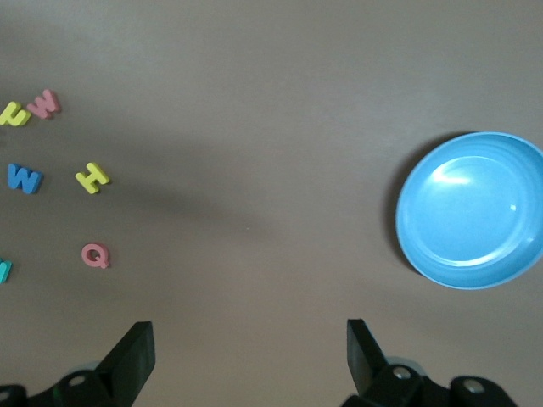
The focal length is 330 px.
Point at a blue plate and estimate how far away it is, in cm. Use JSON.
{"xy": [470, 208], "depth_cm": 41.3}
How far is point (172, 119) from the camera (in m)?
0.41
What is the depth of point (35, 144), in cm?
41.5
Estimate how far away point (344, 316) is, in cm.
45.5
